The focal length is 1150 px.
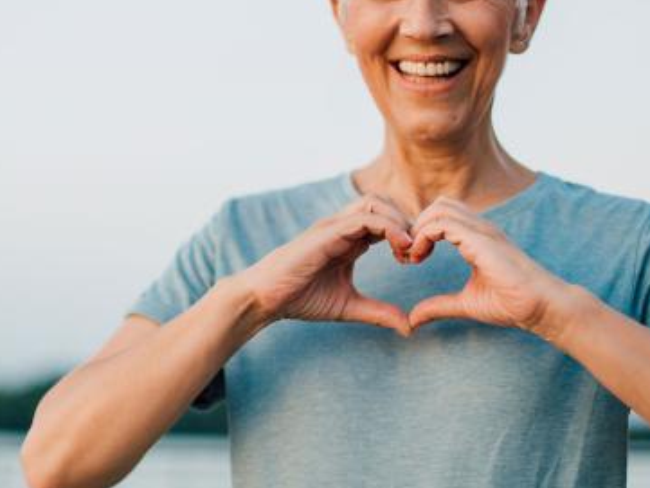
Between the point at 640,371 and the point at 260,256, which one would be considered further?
the point at 260,256

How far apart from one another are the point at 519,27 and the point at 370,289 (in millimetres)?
390

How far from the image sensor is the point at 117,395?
4.45 feet

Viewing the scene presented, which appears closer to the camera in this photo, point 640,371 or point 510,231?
point 640,371

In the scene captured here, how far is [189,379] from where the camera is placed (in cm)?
135

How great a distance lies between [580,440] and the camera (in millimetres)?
1399

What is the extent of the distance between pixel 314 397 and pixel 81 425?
288 millimetres

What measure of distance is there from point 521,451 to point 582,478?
0.08 metres

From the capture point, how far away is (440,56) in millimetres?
1415

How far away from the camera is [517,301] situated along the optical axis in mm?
1288

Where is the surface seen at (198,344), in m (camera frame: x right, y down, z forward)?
(-0.15, 0.12, 1.34)

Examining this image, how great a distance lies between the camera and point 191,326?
4.42 feet

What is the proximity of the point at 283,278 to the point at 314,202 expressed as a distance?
0.93 ft

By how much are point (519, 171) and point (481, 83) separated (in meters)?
0.19

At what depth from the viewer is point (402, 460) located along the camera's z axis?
1.40 meters

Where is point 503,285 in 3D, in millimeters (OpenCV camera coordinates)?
(196, 45, 1287)

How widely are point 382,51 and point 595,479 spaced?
1.90 ft

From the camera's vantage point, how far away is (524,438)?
54.6 inches

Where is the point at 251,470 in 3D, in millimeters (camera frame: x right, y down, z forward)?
(-94, 286, 1455)

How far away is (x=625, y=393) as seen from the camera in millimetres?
1271

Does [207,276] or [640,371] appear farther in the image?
[207,276]
